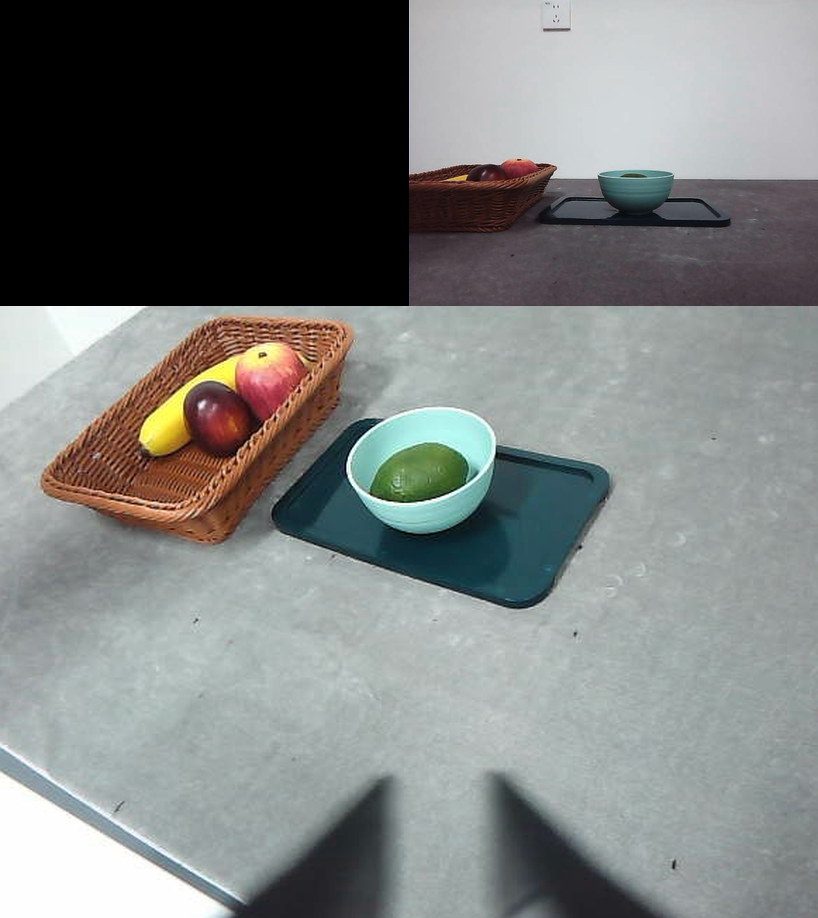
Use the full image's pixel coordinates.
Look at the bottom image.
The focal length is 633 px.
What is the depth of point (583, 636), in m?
0.45
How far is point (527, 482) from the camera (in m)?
0.55
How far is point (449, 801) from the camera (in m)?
0.39
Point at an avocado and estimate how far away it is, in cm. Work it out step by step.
Pixel: (420, 470)
Edges: (370, 485), (466, 461)
Span in the image = √((466 − 370)² + (485 − 461)²) = 99 px
Real span ≈ 7.9 cm
Depth = focal length × real span / span in the image = 633 × 7.9 / 99 = 50.5 cm
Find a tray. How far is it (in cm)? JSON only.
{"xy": [532, 538], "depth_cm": 50.5}
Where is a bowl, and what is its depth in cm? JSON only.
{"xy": [423, 507], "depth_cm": 46.9}
